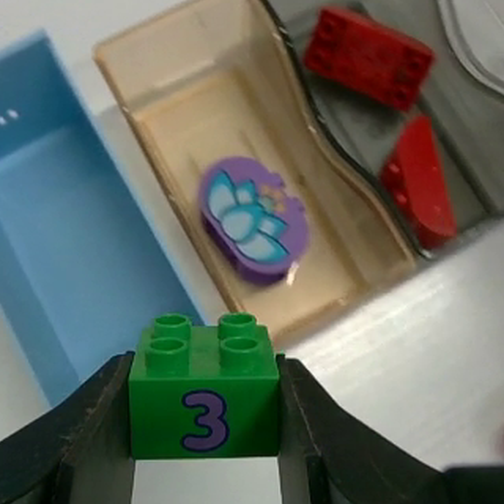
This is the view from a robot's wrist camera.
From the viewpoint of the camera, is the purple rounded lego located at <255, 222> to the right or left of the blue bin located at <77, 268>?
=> right
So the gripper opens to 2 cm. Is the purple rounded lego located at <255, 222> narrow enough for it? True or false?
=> false
